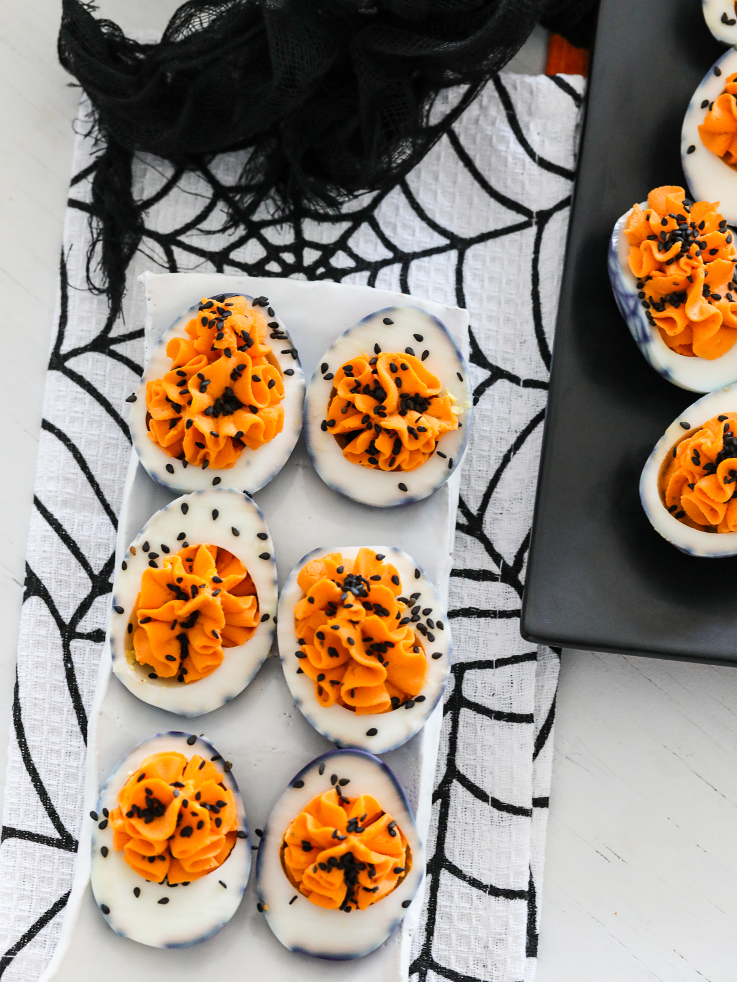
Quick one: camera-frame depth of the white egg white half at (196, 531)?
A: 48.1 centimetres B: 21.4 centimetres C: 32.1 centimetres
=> C
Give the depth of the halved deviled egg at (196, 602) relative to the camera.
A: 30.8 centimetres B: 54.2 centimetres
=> A
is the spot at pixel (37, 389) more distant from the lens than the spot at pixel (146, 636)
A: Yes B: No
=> A
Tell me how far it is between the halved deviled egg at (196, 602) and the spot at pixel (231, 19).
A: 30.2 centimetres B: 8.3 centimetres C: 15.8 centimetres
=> C
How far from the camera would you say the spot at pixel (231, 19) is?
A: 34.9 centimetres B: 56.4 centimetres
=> A
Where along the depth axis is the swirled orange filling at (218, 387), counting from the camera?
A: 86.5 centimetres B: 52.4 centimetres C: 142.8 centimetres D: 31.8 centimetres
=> D
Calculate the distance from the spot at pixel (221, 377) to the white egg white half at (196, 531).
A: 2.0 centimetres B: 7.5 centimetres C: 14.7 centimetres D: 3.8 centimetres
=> D
